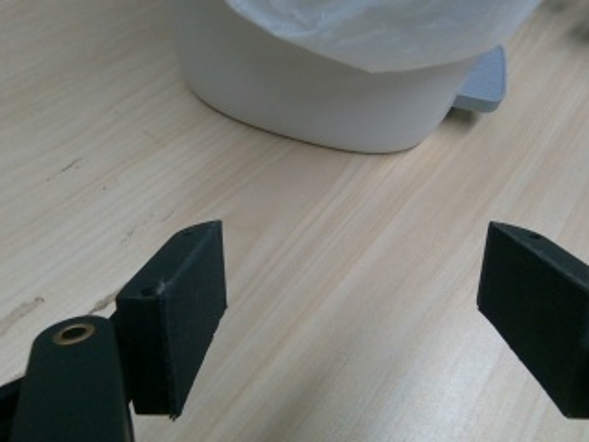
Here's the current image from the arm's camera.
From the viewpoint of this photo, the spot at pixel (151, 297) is 7 centimeters away.
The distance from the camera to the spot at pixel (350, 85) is 20 centimeters.
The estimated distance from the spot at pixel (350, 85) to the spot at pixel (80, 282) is 16 centimeters.
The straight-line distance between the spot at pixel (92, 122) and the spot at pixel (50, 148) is 3 centimeters.
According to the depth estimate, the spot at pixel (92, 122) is 25 centimeters from the camera.
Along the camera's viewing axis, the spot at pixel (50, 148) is 23 centimeters out.
